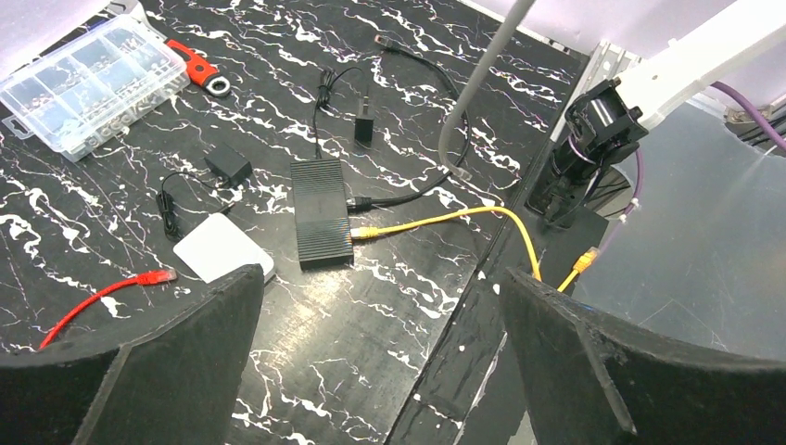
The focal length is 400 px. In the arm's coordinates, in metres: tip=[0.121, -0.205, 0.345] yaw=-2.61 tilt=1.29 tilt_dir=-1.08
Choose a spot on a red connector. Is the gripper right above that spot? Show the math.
Red connector: at (154, 277)
Where the gripper would land: (348, 358)
Gap right in the picture ~ -0.229 m
Gap up in the picture ~ 0.086 m
Picture right, in the arm's axes = (cos(yaw), sin(yaw)) = (cos(-2.61), sin(-2.61)) = (-0.862, -0.507)
Picture up, in the arm's axes = (-sin(yaw), cos(yaw)) = (0.507, -0.862)
Move = gap right * picture right + gap up * picture up = -0.229 * (-0.862, -0.507) + 0.086 * (0.507, -0.862) = (0.241, 0.042) m
Goal = tip + move = (0.121, -0.205) + (0.241, 0.042) = (0.362, -0.163) m
Length of the move = sqrt(0.241**2 + 0.042**2) = 0.245 m
Lined up (within 0.02 m)? 0.245 >= 0.02, so no
